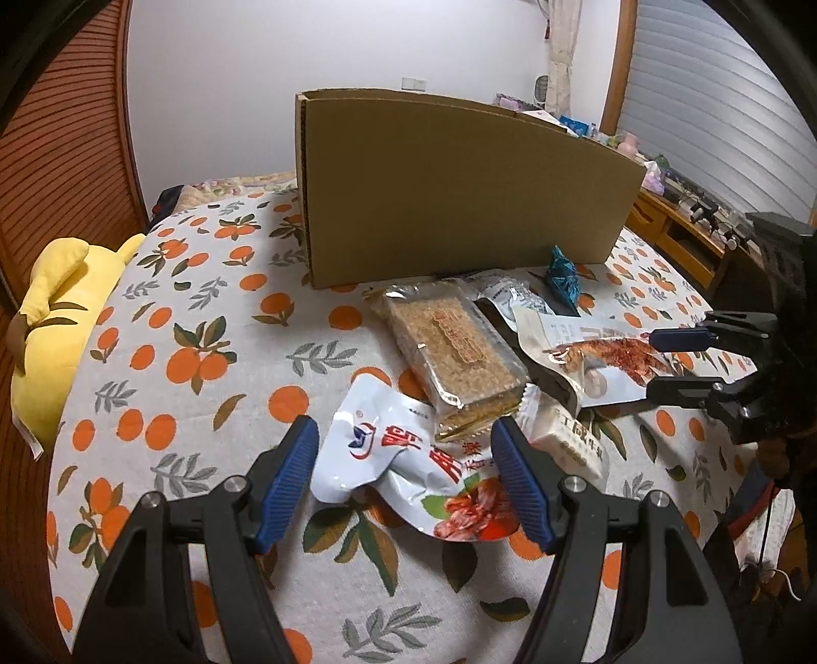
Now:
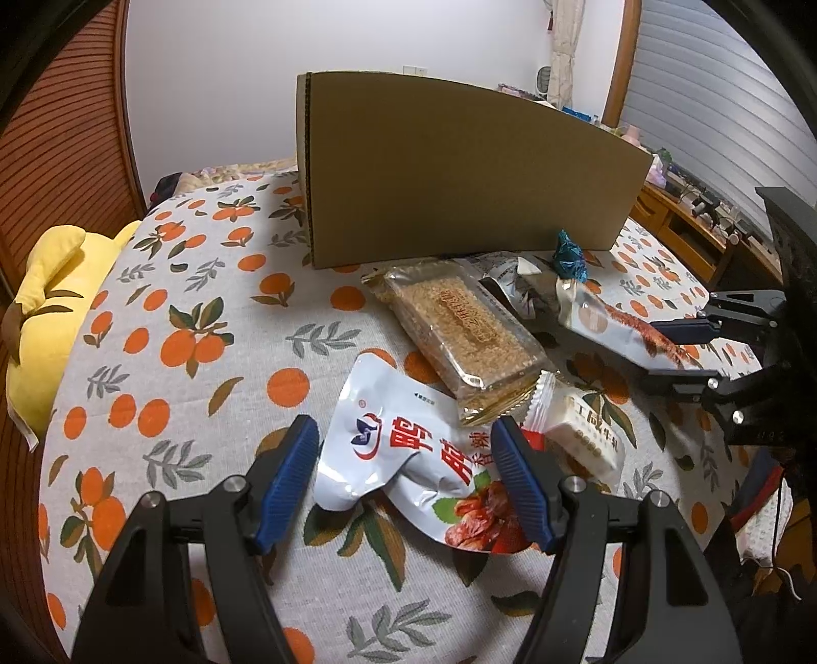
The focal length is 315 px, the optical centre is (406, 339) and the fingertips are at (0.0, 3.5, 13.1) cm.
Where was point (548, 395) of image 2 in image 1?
[534, 408]
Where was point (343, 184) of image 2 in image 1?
[339, 208]
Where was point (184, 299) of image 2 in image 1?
[188, 317]
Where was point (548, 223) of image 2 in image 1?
[542, 239]
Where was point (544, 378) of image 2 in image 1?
[529, 391]
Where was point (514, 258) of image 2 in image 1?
[507, 278]
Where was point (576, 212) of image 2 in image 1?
[570, 227]
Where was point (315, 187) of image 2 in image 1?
[312, 211]
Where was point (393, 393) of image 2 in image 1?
[389, 407]
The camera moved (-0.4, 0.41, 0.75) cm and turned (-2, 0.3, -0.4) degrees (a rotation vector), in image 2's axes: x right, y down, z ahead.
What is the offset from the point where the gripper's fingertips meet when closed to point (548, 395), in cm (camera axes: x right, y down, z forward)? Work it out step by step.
Same point in image 1: (534, 408)
Lens distortion: too large to triangulate
Depth by eye ≈ 12.1 cm
Right of the camera ≈ 6.0 cm
Down from the camera ≈ 2.3 cm
Offset = (right, down, depth) - fingertips = (6.0, 2.3, 12.1) - (0.0, 3.5, 13.1) = (6.0, -1.2, -1.0) cm
Would closing now pinch that exact spot? no
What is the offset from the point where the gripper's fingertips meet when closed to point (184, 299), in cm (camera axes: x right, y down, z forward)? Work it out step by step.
Same point in image 1: (188, 317)
Lens distortion: too large to triangulate
Depth by eye ≈ 16.4 cm
Right of the camera ≈ -14.3 cm
Down from the camera ≈ -2.6 cm
Offset = (right, down, depth) - fingertips = (-14.3, -2.6, 16.4) - (0.0, 3.5, 13.1) = (-14.3, -6.1, 3.3) cm
Would closing now pinch that exact spot? no
